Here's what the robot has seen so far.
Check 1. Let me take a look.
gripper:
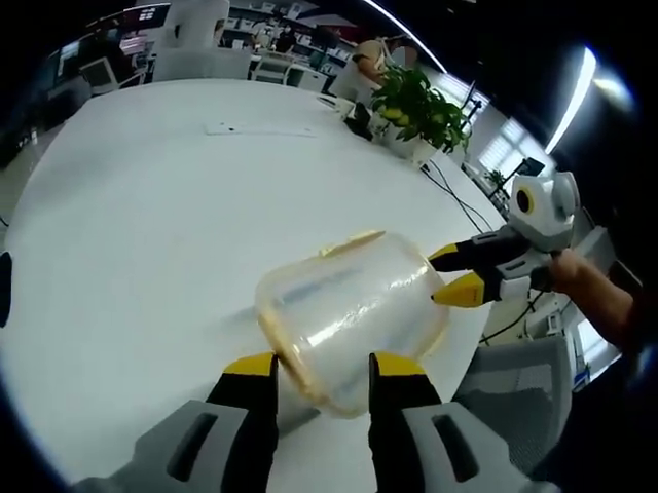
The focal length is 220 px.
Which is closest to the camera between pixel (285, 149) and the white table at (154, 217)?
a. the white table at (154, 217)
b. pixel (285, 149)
a.
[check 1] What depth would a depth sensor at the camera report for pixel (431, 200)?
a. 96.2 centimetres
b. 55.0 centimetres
b.
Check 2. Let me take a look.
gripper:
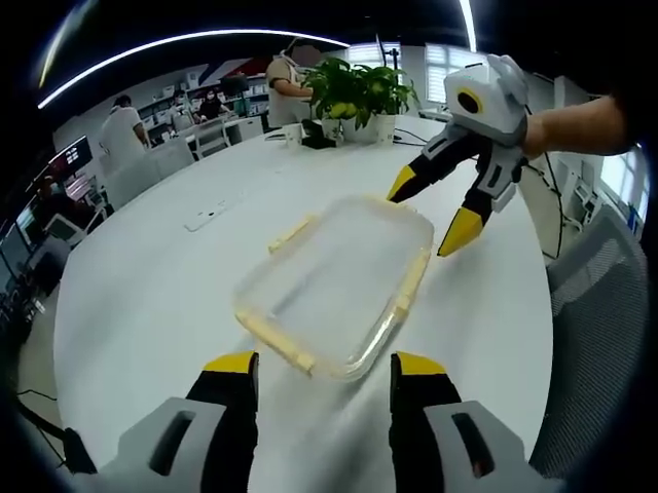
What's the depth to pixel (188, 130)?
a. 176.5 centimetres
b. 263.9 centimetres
b.
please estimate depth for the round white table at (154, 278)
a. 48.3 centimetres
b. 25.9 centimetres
b.
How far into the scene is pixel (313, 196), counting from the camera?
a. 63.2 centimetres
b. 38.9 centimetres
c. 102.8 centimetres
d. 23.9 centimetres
b.
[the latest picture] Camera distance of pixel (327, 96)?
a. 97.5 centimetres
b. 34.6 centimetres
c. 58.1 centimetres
c.
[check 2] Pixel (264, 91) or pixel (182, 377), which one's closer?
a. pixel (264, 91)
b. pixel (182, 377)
b.
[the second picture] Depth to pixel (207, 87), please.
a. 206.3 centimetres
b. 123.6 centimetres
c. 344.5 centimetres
c.
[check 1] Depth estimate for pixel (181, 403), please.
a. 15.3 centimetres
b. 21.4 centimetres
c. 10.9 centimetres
c.
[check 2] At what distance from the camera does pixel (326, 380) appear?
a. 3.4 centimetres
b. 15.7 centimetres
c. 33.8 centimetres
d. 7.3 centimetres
b.
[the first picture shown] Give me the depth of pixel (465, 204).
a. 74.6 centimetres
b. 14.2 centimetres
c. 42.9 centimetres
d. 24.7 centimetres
a.
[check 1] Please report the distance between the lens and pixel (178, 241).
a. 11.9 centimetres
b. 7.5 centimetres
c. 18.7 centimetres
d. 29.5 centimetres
c.
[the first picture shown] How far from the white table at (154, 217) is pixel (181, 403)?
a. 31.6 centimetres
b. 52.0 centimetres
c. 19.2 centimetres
c.
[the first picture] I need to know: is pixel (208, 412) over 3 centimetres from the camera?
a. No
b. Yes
b.
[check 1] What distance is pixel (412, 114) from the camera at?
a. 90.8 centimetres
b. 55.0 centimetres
b.
